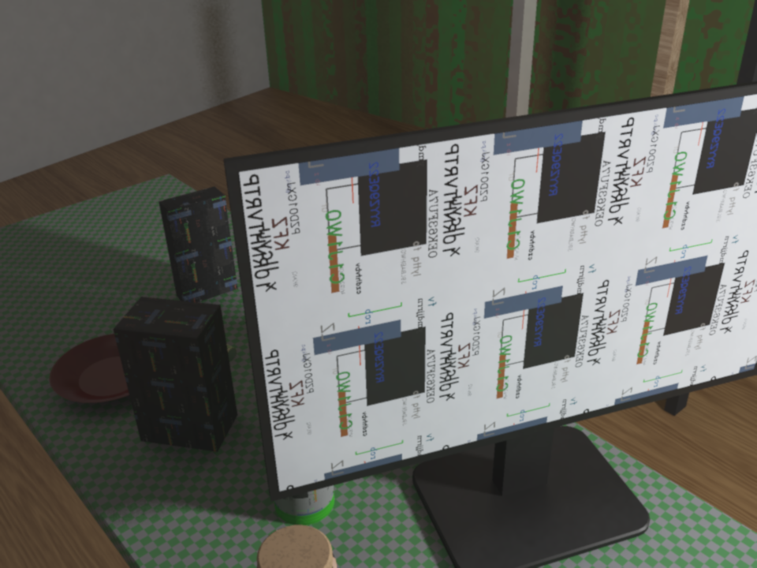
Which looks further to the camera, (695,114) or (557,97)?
(557,97)

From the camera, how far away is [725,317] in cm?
80.9

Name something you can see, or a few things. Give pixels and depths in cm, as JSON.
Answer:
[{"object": "monitor", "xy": [497, 306], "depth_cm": 70.2}]

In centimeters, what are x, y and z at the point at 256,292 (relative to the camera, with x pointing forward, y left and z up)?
(61.5, 9.6, -0.6)

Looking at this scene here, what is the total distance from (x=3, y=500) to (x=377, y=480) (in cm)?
154.0

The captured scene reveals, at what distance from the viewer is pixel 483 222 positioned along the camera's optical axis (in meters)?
0.651

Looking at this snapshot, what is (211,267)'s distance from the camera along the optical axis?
1.202 m

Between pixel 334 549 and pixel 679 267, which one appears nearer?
pixel 679 267

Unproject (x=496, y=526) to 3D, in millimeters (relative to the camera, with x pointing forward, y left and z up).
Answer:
(819, -123, -253)

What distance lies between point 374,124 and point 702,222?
3.678 meters

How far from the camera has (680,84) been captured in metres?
3.249

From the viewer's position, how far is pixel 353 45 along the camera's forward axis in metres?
4.309

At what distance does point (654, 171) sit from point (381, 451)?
0.356 meters

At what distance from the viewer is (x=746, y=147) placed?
2.300ft

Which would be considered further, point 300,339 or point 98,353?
point 98,353

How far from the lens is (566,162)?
2.124 feet

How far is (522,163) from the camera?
634 mm

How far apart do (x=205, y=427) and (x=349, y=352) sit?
0.321m
